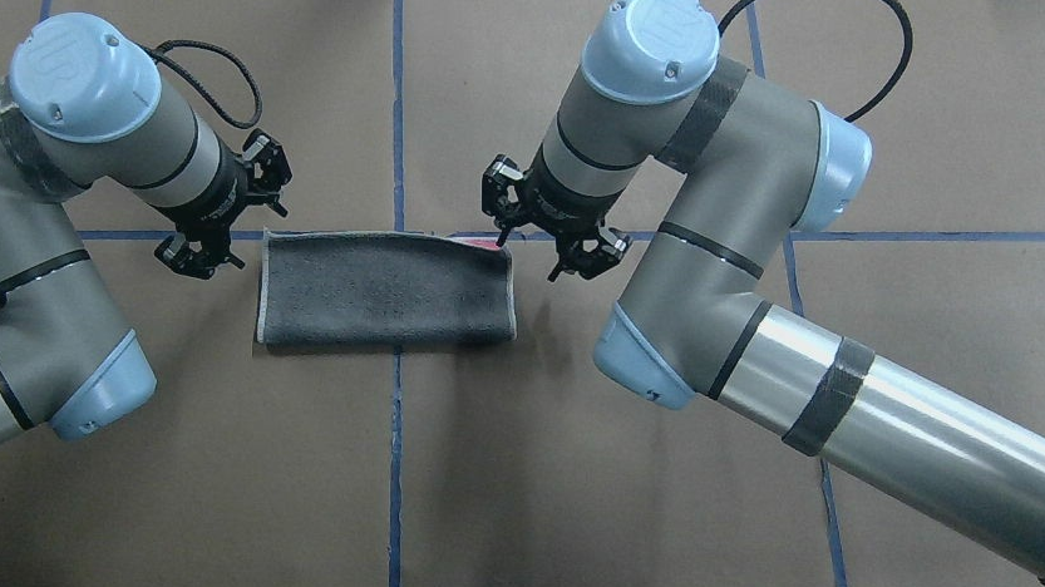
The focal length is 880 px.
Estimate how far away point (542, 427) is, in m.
0.83
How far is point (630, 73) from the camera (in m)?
0.54
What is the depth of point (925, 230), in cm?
90.2
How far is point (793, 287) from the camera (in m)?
0.88
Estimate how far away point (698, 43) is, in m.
0.54
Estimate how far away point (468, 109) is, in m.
0.96
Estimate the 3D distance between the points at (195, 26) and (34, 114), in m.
0.52
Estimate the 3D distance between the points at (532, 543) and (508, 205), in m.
0.31
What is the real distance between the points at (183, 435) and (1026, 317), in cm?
82.9
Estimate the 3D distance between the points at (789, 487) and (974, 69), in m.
0.54
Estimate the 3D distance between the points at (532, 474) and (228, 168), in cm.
38.6
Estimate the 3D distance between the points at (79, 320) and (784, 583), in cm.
62.8
